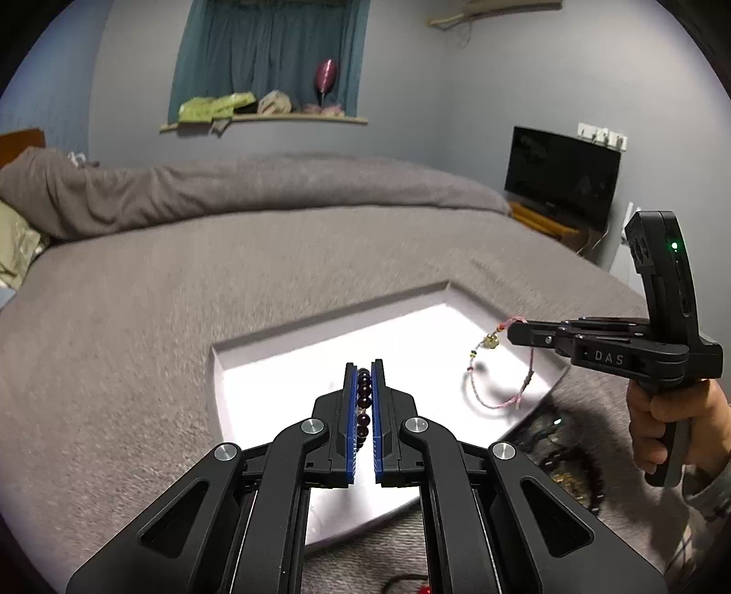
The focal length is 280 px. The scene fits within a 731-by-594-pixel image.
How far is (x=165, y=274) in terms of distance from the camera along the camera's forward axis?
0.39 m

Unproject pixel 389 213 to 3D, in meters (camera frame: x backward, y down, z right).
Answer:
(-0.720, -0.233, 0.063)

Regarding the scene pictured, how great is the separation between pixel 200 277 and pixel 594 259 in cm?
168.7

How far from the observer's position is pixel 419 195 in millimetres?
813

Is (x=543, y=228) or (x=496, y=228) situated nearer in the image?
(x=496, y=228)

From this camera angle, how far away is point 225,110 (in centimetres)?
145.6

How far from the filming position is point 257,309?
339 mm

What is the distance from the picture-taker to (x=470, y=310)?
333mm

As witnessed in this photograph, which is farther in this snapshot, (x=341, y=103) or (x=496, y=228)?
(x=341, y=103)

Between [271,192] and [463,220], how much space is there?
0.53 meters

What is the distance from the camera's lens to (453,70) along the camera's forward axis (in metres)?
1.74

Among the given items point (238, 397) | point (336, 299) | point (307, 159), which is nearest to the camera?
point (238, 397)

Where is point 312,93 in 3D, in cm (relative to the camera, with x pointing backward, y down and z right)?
(-212.1, -199.0, -51.0)

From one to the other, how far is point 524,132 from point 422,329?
5.423ft

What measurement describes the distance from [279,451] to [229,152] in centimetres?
222.3

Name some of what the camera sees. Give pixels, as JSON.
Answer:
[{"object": "pink braided bracelet", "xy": [498, 392]}]

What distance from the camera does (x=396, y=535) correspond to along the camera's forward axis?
13.6 cm

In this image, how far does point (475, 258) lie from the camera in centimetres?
52.1
